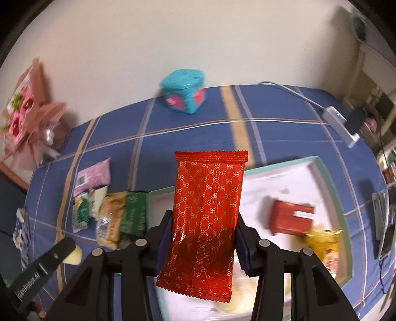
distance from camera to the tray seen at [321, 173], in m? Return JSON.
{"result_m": 0.203}

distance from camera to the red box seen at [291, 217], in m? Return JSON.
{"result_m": 0.175}

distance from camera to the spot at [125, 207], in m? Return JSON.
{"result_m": 0.216}

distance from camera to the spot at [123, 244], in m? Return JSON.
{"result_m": 0.195}

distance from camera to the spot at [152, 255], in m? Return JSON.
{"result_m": 0.073}

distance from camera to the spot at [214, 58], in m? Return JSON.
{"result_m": 0.306}

